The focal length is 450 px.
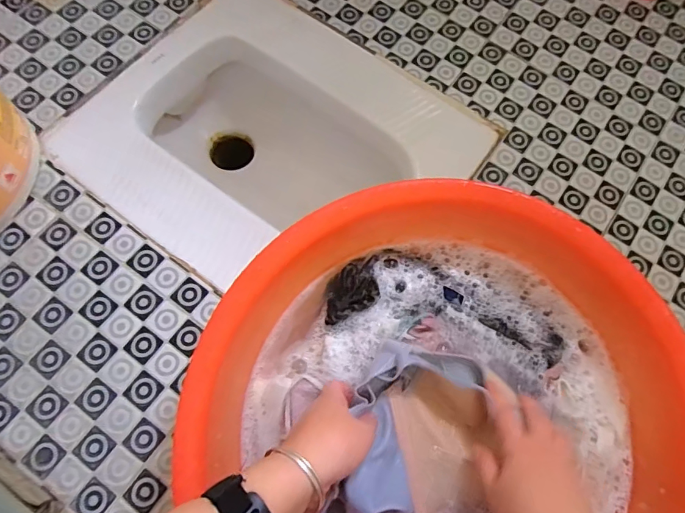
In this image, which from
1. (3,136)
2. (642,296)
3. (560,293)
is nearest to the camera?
(642,296)

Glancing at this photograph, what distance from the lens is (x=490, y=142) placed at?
613 mm

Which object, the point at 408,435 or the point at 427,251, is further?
the point at 427,251

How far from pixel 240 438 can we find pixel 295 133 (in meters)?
0.516

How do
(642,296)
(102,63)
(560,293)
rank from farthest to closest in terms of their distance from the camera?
(102,63) > (560,293) > (642,296)

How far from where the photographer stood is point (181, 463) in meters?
0.371

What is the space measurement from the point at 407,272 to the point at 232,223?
23.4 centimetres

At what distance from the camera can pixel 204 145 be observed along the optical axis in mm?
781

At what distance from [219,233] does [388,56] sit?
35.9cm

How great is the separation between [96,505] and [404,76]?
64.7 centimetres

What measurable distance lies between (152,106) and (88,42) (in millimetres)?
142

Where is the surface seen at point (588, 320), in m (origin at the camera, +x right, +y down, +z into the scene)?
(0.271, 0.070, 0.477)

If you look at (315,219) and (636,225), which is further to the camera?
(636,225)

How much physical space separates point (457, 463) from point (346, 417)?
0.471ft

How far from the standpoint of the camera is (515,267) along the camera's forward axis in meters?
0.496

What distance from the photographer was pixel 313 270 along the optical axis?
480 mm

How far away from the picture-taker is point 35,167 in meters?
0.606

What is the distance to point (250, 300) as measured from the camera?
0.419 meters

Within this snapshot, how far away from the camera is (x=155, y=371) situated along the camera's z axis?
532 millimetres

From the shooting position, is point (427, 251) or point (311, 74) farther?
point (311, 74)

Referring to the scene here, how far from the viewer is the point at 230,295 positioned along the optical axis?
0.414 meters

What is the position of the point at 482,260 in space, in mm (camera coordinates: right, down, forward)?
(159, 4, 500)

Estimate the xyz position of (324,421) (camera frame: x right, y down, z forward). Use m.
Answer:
(-0.013, 0.133, 0.372)
